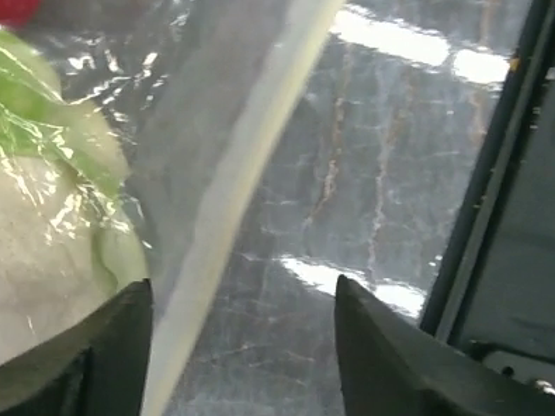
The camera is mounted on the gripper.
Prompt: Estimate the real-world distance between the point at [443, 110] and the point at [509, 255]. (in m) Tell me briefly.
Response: About 0.077 m apart.

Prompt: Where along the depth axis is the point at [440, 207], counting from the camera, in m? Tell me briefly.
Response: I'd say 0.263 m.

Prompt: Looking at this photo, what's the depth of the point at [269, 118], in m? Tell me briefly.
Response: Maybe 0.248 m.

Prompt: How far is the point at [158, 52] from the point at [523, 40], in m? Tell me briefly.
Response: The distance is about 0.166 m.

